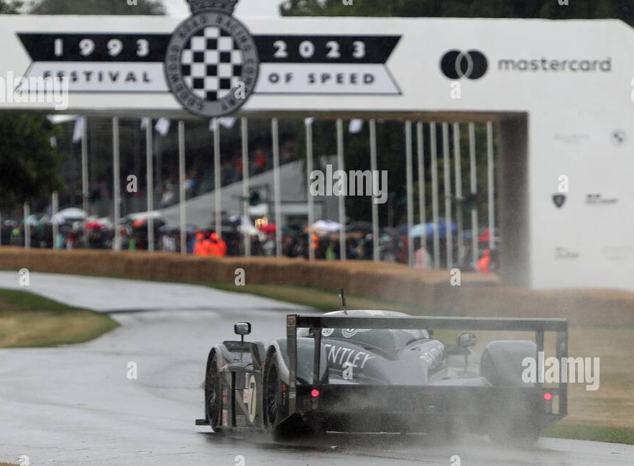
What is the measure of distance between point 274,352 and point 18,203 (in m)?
32.5

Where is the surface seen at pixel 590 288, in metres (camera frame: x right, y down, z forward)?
(5.58, 1.12, 30.10)

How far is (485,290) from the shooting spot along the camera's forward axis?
95.7ft

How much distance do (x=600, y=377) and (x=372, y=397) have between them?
8863 mm

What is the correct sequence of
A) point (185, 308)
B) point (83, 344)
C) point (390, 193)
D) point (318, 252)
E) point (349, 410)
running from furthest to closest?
point (390, 193) → point (318, 252) → point (185, 308) → point (83, 344) → point (349, 410)

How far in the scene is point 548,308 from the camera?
28459mm

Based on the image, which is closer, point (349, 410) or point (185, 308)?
point (349, 410)

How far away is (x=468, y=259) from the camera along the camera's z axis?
43.3 m

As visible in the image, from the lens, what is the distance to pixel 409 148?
44739mm

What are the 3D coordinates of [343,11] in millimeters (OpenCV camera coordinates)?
(1024, -8402, 56189)

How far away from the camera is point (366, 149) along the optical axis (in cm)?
5894

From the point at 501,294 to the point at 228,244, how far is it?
2516 centimetres

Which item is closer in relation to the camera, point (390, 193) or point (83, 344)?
point (83, 344)

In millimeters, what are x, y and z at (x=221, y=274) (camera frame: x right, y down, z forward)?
(-2864, 1243, 44618)

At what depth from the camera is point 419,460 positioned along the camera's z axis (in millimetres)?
10574

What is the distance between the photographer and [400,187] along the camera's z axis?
195 feet

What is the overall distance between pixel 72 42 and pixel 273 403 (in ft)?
60.5

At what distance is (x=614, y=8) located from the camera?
56807 mm

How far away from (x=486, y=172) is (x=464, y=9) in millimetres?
12383

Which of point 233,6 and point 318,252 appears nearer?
point 233,6

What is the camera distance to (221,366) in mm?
12783

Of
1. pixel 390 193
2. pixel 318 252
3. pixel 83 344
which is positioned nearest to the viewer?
pixel 83 344

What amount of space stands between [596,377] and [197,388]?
5.14 metres
